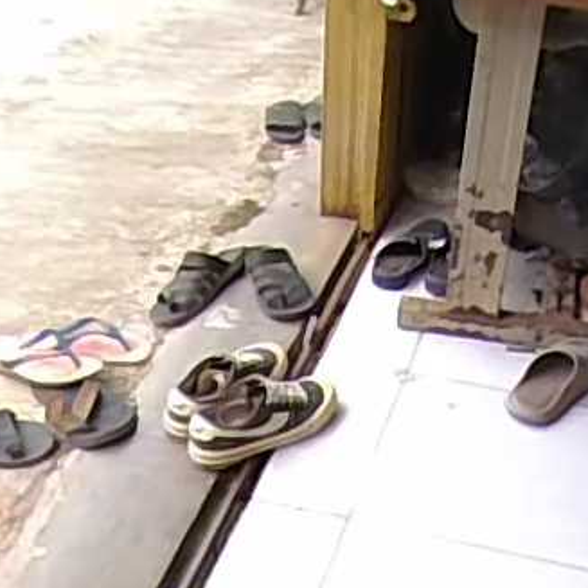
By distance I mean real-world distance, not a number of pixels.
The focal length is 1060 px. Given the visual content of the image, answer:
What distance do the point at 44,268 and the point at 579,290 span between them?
3.477ft

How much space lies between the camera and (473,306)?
6.074 feet

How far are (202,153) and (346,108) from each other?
0.742 meters

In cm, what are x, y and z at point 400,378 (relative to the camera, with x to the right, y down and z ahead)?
(18.3, 14.6, 180.8)

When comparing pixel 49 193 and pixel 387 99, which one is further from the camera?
pixel 49 193

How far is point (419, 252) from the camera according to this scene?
208.1 centimetres

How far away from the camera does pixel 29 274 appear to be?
215.0cm

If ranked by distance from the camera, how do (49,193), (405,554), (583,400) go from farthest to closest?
(49,193), (583,400), (405,554)

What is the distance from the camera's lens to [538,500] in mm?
1573

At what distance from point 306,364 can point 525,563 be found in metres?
0.547

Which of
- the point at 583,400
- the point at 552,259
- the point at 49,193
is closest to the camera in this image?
the point at 583,400

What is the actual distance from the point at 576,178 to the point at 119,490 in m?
1.101

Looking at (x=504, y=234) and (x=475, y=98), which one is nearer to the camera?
(x=475, y=98)

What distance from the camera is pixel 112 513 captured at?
154.4 centimetres

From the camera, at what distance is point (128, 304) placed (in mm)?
2055

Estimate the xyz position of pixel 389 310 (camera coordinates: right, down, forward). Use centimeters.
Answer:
(17.9, 3.0, 196.7)

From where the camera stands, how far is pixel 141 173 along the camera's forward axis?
257.2 centimetres

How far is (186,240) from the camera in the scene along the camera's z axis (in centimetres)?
228.4

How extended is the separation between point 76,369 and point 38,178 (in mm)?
858

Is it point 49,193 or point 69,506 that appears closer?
point 69,506

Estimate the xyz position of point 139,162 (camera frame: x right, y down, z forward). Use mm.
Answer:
(-374, -320, 2615)

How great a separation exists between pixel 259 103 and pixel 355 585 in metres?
1.773

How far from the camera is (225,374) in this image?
5.490ft
